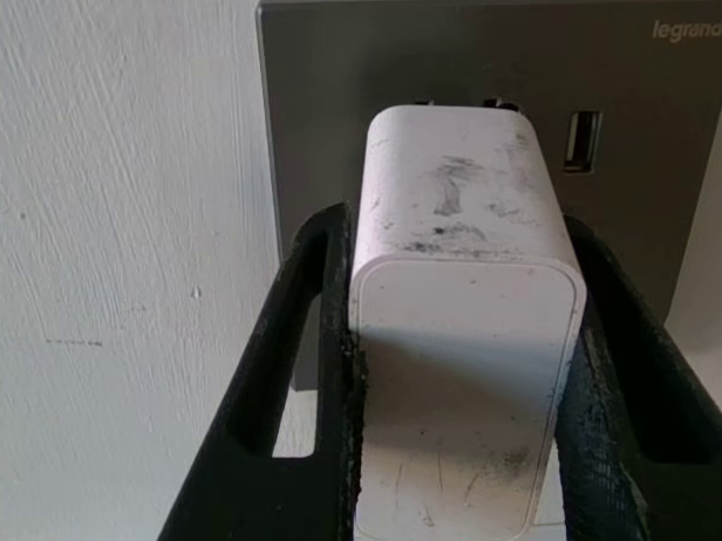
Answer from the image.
Where along the depth axis is the adapter at x=462, y=348, counting from the camera?
98 millimetres
Estimate the distance between the camera and the dark grey wall socket at x=503, y=54.
138 millimetres
How far does the camera sit from the point at x=387, y=264?
92 millimetres
Estimate depth: the point at x=101, y=279.
177 millimetres
how far away is the point at x=387, y=292 from the camera in this shot
94 millimetres
